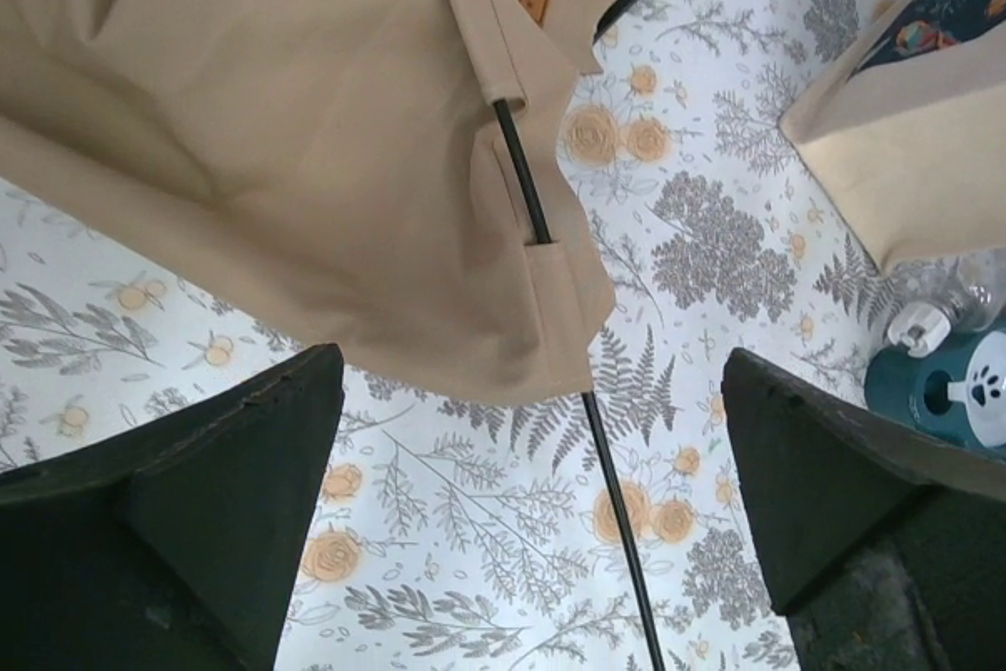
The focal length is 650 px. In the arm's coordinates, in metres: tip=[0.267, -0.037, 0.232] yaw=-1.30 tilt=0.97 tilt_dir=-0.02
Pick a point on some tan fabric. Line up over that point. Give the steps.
Tan fabric: pixel (242, 87)
Where the gripper would land: (399, 334)
Gap right in the picture ~ -0.069 m
Gap up in the picture ~ 0.107 m
Picture right, in the arm's axes = (cos(yaw), sin(yaw)) = (cos(-1.30), sin(-1.30)) = (0.267, -0.964)
Picture up, in the arm's axes = (-sin(yaw), cos(yaw)) = (0.964, 0.267)
Move = gap right * picture right + gap up * picture up = -0.069 * (0.267, -0.964) + 0.107 * (0.964, 0.267) = (0.085, 0.095) m
Target = tip + move = (0.267, -0.037) + (0.085, 0.095) = (0.352, 0.058) m
Length of the move = sqrt(0.085**2 + 0.095**2) = 0.127 m
Lined up already (within 0.02 m)? 0.127 >= 0.02, so no
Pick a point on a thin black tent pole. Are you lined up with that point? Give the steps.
Thin black tent pole: pixel (503, 110)
Where the gripper would land: (399, 334)
Gap right in the picture ~ 0.036 m
Gap up in the picture ~ 0.097 m
Picture right, in the arm's axes = (cos(yaw), sin(yaw)) = (cos(-1.30), sin(-1.30)) = (0.267, -0.964)
Picture up, in the arm's axes = (-sin(yaw), cos(yaw)) = (0.964, 0.267)
Move = gap right * picture right + gap up * picture up = 0.036 * (0.267, -0.964) + 0.097 * (0.964, 0.267) = (0.103, -0.009) m
Target = tip + move = (0.267, -0.037) + (0.103, -0.009) = (0.370, -0.046) m
Length of the move = sqrt(0.103**2 + (-0.009)**2) = 0.103 m
Lined up (within 0.02 m)? 0.103 >= 0.02, so no
